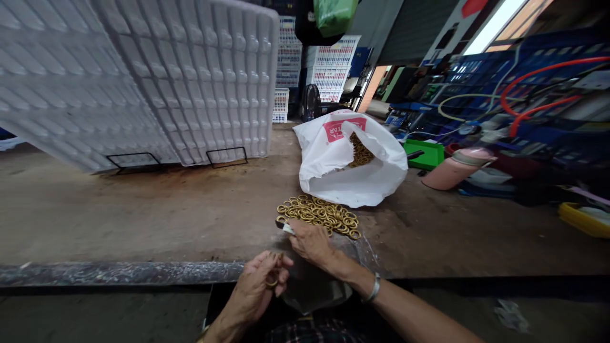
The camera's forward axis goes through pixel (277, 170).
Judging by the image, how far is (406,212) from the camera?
436 mm

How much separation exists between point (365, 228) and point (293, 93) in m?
3.99

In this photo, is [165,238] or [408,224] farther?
[408,224]

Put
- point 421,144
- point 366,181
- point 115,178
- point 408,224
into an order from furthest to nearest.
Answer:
point 421,144, point 115,178, point 366,181, point 408,224

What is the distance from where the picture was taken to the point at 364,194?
0.48 metres

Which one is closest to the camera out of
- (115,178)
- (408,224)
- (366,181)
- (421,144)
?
(408,224)

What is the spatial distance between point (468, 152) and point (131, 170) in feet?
3.88

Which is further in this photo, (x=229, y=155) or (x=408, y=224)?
(x=229, y=155)

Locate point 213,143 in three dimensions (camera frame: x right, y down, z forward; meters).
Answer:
(-0.245, -0.139, 0.565)

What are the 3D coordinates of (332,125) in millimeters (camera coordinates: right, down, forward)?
(207, -230, 562)

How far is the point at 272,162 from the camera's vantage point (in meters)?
0.67

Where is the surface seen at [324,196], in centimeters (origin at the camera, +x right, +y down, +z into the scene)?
(14.9, 10.6, 46.9)

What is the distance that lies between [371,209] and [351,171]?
7.47 inches

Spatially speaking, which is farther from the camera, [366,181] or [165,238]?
[366,181]

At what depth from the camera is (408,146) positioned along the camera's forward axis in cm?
73.2

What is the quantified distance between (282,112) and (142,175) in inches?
99.25

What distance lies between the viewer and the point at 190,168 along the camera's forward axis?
62.5cm

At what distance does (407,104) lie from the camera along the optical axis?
74.6 centimetres

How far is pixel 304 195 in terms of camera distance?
0.48 metres

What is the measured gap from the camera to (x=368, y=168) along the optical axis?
1.820ft

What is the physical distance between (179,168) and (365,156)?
2.715 ft

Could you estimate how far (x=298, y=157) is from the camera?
0.70 metres

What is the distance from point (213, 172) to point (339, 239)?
1.698ft
